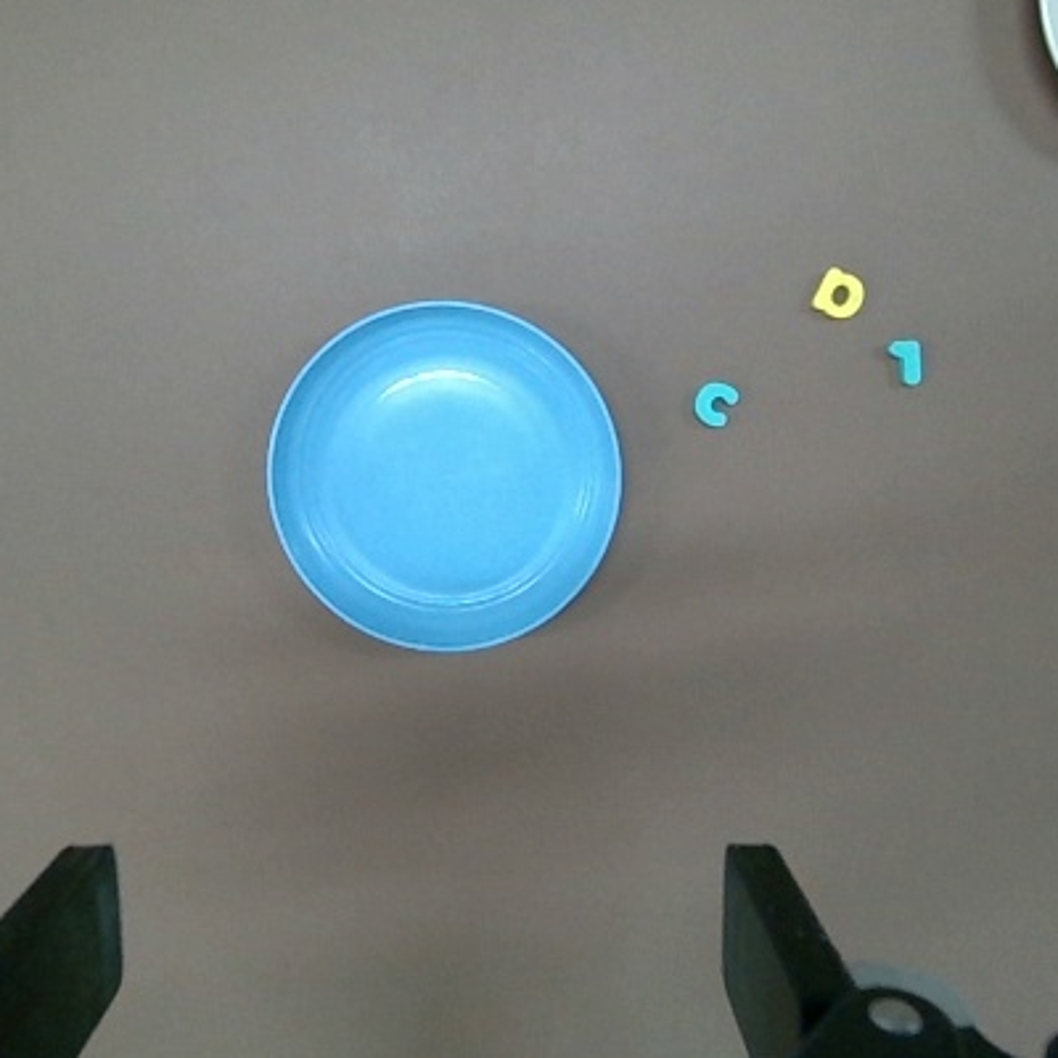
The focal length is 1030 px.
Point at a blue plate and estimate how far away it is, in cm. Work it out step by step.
Location: (443, 443)
Edges: (268, 476), (620, 476)
Apparent size = 620 - 268 = 352 px
True size: about 19.7 cm
Distance from the camera = focal length * true size / apparent size = 1030 * 19.7 / 352 = 57.6 cm
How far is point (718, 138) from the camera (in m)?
0.569
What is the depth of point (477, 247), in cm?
57.9
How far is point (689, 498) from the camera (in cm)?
59.6
